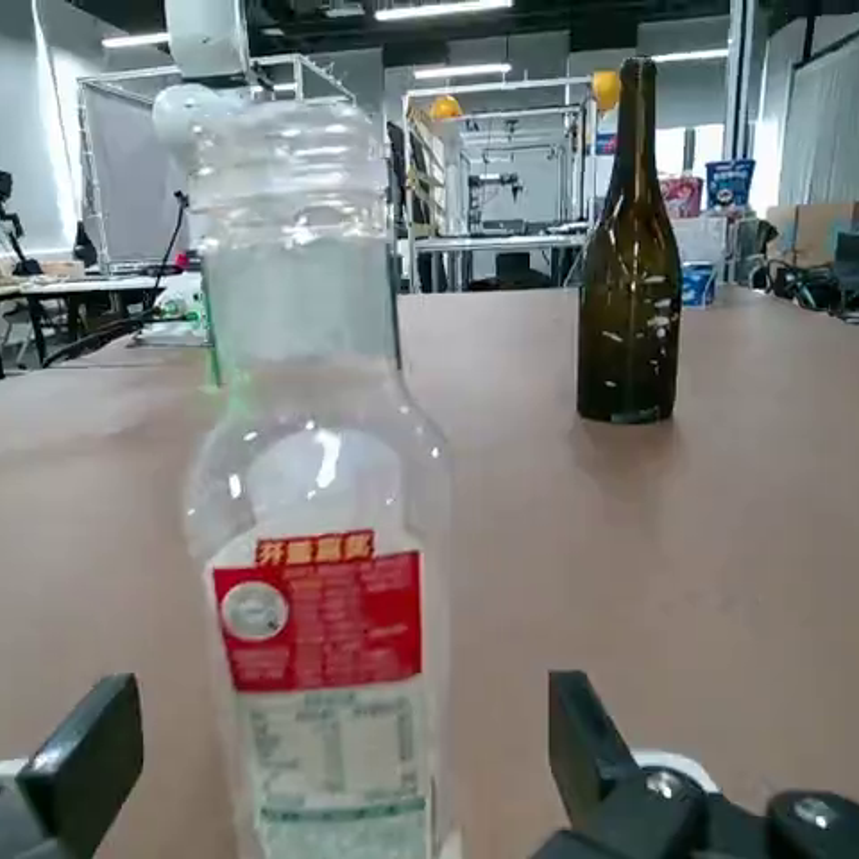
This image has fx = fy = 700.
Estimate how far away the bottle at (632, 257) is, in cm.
56.4
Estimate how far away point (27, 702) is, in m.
0.275
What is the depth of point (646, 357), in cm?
58.9
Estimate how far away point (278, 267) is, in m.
0.133
